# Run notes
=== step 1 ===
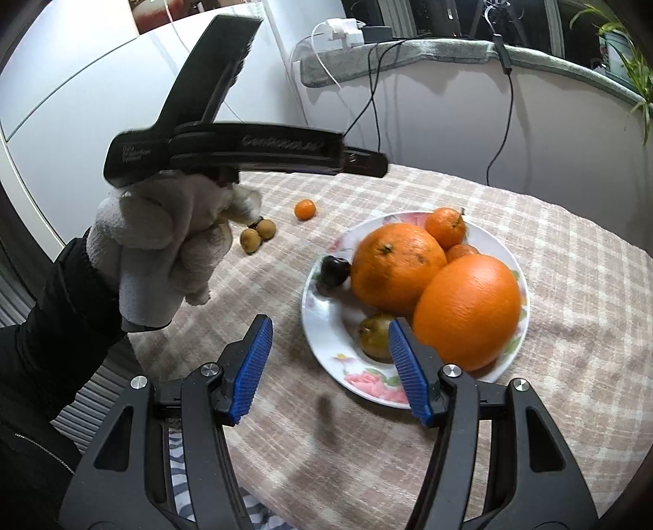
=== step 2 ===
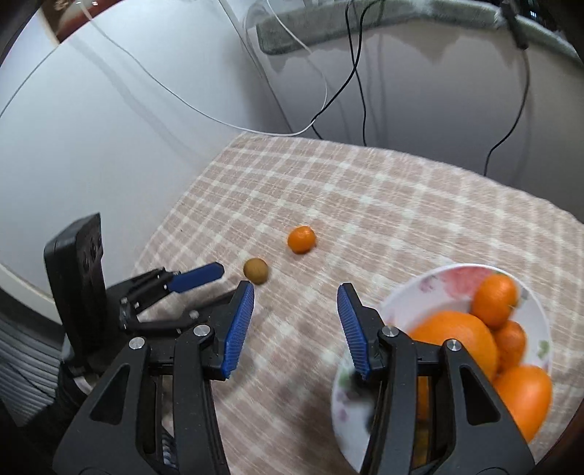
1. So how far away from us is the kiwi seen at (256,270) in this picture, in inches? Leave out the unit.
8.4
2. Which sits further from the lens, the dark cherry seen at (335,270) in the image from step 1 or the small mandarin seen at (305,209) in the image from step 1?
small mandarin
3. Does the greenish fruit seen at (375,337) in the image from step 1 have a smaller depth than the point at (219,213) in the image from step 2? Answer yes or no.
yes
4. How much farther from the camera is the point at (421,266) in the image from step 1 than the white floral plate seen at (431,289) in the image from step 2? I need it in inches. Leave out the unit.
1.1
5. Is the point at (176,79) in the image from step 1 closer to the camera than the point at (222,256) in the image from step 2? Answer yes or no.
yes
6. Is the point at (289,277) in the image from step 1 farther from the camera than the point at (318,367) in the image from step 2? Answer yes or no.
yes
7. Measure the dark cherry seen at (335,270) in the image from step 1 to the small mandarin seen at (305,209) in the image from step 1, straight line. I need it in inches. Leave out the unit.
5.7
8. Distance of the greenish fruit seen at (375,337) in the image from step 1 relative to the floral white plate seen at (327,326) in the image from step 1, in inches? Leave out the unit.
1.6
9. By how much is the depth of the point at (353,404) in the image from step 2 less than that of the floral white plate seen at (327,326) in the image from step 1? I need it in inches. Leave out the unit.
2.8
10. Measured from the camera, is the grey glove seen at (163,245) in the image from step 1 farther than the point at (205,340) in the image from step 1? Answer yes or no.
no
